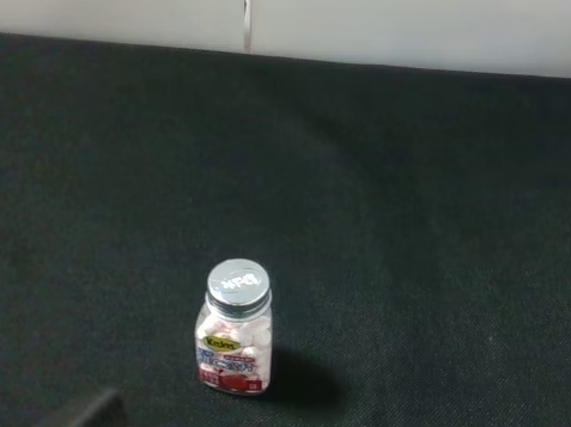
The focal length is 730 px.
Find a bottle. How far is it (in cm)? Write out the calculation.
Pixel: (232, 334)
Opposite edges: (196, 327), (271, 327)
Size in pixels = 271 - 196 = 75 px
Real size ≈ 3.9 cm
Distance = focal length × real size / size in pixels = 730 × 3.9 / 75 = 38.0 cm
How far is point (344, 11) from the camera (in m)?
0.645
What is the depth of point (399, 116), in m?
0.621
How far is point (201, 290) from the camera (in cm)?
46.5
